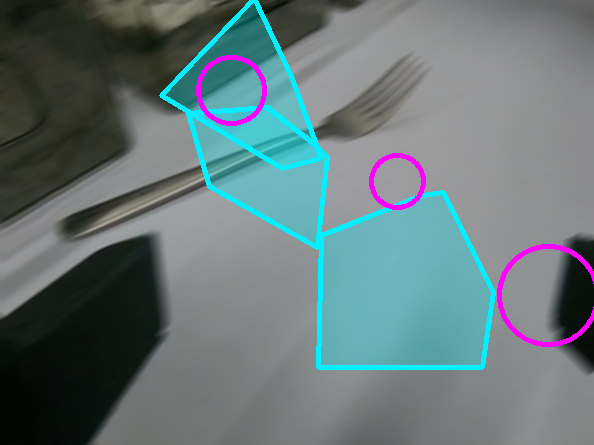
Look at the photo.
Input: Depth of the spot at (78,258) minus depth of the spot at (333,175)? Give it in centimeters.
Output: -3.5 centimeters.
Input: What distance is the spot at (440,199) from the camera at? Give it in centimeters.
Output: I'd say 18.7 centimeters.
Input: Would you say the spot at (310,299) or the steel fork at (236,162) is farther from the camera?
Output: Farther: the steel fork at (236,162)
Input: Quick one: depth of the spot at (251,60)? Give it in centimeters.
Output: The spot at (251,60) sits about 24.1 centimeters away.
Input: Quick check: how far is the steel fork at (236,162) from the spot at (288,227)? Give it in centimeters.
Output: About 4.5 centimeters.
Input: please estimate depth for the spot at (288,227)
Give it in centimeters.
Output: Estimated at 17.3 centimeters.
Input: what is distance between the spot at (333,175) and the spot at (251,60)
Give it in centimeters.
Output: Looks like 9.8 centimeters.
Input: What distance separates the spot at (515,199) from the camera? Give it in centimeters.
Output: The spot at (515,199) sits about 18.8 centimeters away.
